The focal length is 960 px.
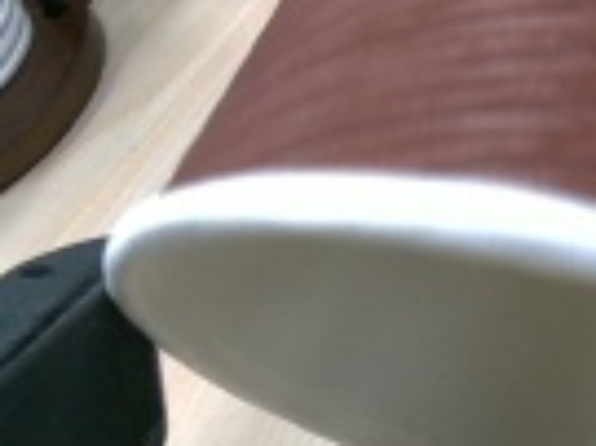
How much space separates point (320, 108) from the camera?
6.2cm

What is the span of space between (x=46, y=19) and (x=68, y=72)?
2.8 cm

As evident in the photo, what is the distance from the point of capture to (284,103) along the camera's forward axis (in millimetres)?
65

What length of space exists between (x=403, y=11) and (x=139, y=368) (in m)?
0.04

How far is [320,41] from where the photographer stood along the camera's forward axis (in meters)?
0.07

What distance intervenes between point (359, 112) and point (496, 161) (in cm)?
1.1

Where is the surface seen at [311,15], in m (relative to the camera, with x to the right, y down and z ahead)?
(0.001, -0.015, 0.070)

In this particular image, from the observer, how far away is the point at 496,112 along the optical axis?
5.3 centimetres

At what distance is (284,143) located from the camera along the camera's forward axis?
0.06 m

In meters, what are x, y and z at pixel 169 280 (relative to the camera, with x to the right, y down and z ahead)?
(-0.009, 0.004, 0.074)

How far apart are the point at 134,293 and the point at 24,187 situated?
0.20 meters

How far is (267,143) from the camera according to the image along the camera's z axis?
2.52 inches

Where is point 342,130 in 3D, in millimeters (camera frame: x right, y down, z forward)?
(3, -6, 59)

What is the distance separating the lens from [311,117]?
62mm

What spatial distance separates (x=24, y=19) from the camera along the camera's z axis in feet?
0.97

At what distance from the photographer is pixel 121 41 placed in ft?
0.99

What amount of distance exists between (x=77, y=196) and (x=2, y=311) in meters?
0.18
